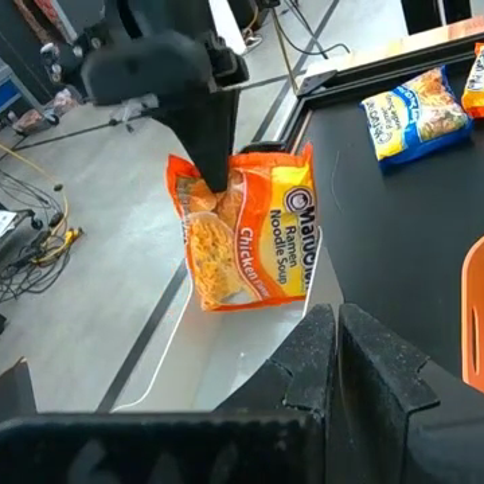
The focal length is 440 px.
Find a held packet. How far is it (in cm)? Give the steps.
Location: (245, 229)
Edges: (238, 153), (249, 307)
Apparent size = √((249 − 238)² + (307 − 153)²) = 154 px
True size ≈ 12.3 cm
Distance from the camera = focal length × true size / apparent size = 440 × 12.3 / 154 = 35.1 cm
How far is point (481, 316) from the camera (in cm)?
28.8
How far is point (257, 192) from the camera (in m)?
0.314
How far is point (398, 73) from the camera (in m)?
0.639
